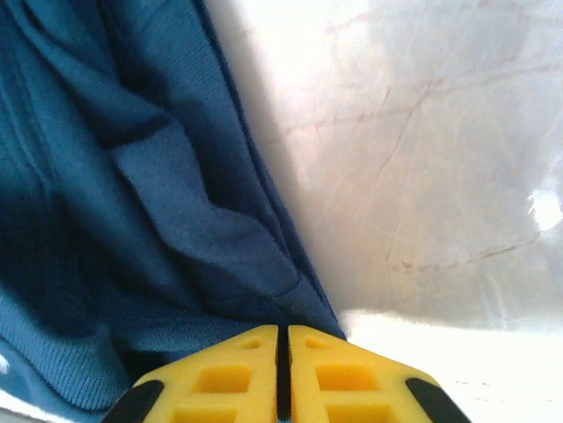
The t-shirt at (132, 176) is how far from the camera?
It's roughly 0.088m from the lens.
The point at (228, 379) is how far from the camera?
It's roughly 0.071m from the lens.
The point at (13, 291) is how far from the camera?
It's roughly 0.101m from the lens.
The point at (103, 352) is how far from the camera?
It's roughly 0.101m from the lens.
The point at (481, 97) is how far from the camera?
It's roughly 0.066m from the lens.
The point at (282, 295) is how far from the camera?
It's roughly 0.094m from the lens.
